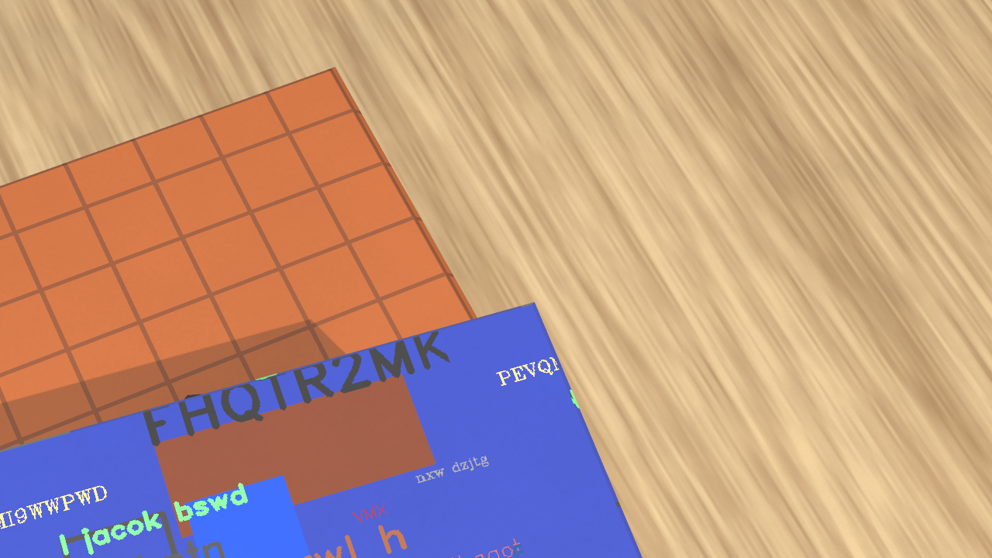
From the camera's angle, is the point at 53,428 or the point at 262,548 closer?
the point at 262,548

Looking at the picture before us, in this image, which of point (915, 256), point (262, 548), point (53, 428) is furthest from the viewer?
point (915, 256)

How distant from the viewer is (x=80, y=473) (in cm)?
32.2

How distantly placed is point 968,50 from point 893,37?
1.86 inches

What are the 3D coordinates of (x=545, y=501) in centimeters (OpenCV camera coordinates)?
(0.8, 3.4, 32.3)

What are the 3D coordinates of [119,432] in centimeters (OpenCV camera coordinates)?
(-5.8, 2.4, 32.6)

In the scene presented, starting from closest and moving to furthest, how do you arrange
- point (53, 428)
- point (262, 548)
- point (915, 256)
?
point (262, 548), point (53, 428), point (915, 256)

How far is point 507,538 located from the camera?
32.0 cm

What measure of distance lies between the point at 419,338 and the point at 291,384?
0.072 ft

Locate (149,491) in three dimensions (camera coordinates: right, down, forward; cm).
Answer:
(-5.3, 3.2, 32.1)

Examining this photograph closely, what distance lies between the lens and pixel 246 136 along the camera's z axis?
45.5 cm

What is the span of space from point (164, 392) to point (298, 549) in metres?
0.111

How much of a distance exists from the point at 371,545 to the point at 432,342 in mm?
37

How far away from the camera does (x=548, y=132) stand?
1.270 m

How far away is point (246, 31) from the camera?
1299 millimetres

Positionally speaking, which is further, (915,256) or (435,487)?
(915,256)

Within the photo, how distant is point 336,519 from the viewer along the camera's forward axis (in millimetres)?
320

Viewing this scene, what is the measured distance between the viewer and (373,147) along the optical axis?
455 mm

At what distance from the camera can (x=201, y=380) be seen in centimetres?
42.2

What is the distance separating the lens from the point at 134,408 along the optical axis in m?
0.418

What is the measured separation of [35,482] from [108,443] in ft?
0.041

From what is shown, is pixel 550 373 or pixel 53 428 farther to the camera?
pixel 53 428
